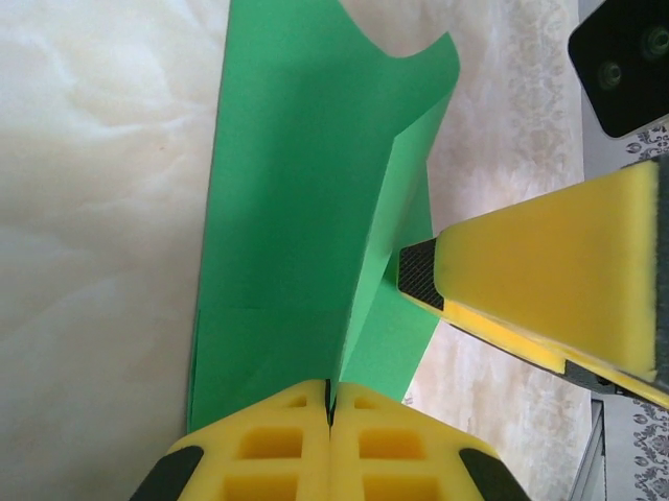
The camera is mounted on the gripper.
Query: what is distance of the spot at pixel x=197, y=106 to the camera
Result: 9.3 cm, roughly.
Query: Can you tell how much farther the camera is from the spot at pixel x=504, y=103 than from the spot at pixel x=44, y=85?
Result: The spot at pixel x=504, y=103 is 18.9 cm farther back.
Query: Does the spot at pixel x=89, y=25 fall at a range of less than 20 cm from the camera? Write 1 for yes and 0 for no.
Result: 1
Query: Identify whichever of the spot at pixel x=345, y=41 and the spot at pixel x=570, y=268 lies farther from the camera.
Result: The spot at pixel x=345, y=41 is the more distant one.
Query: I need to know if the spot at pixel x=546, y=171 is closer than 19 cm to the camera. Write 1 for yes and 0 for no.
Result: 0
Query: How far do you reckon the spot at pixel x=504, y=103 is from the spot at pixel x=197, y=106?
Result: Approximately 22.8 cm.
